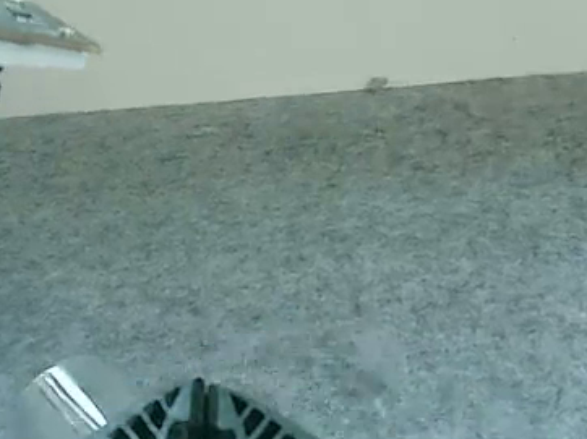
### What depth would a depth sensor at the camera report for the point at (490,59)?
0.428 metres

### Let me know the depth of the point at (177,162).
0.396 metres

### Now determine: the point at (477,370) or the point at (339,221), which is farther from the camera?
the point at (339,221)

